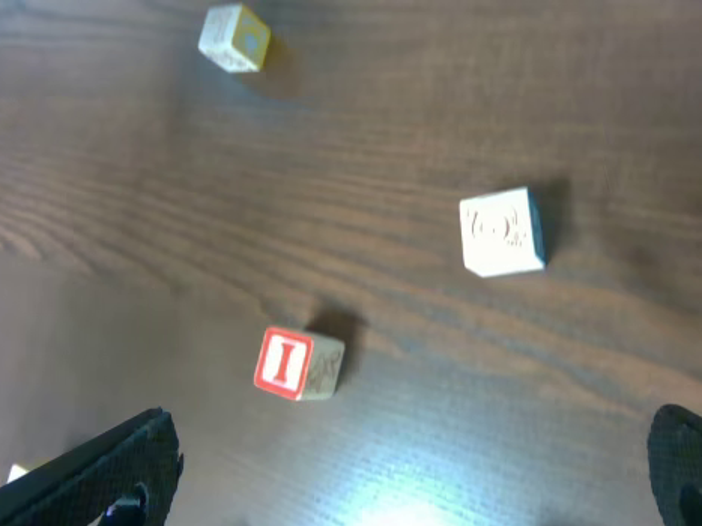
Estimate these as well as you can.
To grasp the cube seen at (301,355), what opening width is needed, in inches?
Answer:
My estimate is 1.6 in.
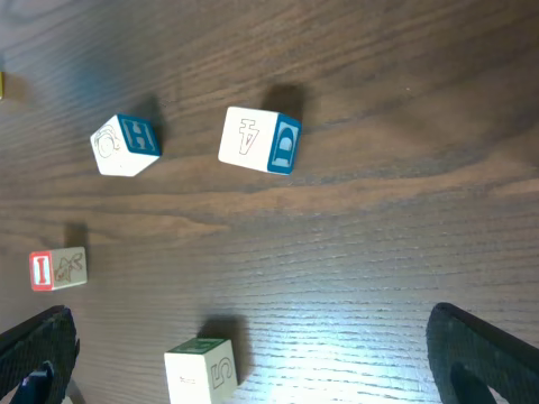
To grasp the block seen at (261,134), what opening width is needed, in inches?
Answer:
My estimate is 1.1 in.
